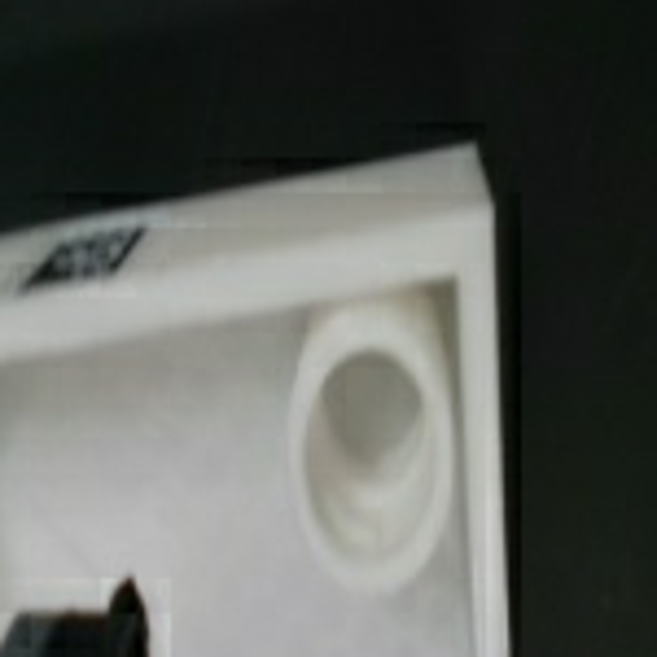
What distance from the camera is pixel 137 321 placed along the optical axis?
0.13 meters

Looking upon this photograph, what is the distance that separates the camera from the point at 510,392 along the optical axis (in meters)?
0.16

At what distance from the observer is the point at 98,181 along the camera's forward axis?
0.16 metres

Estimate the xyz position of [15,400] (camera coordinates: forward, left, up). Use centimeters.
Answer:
(16.8, 7.2, -0.9)

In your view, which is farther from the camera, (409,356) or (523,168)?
(523,168)

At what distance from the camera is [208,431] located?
0.17m

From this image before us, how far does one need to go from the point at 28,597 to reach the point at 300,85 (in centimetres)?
9.9

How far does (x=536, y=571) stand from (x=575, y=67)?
6.9 centimetres

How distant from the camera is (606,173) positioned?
0.480 ft

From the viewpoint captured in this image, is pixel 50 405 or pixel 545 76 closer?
pixel 545 76

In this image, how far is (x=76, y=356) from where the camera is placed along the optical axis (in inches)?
6.48

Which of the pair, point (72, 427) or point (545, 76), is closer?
point (545, 76)

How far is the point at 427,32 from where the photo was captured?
144 mm

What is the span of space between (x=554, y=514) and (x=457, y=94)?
62 mm

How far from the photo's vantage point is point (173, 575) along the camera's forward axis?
174 mm

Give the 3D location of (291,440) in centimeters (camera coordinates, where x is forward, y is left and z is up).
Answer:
(13.4, 0.7, -1.2)

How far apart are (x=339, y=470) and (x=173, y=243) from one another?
4.4 centimetres

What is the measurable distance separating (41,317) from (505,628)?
0.09 m

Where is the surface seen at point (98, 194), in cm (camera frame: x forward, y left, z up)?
(15.8, 5.1, 1.7)

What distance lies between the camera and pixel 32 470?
0.562 ft

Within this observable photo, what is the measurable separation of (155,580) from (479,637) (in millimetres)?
81

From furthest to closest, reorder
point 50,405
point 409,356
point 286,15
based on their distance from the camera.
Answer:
point 50,405, point 286,15, point 409,356

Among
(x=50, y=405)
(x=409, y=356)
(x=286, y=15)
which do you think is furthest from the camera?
(x=50, y=405)
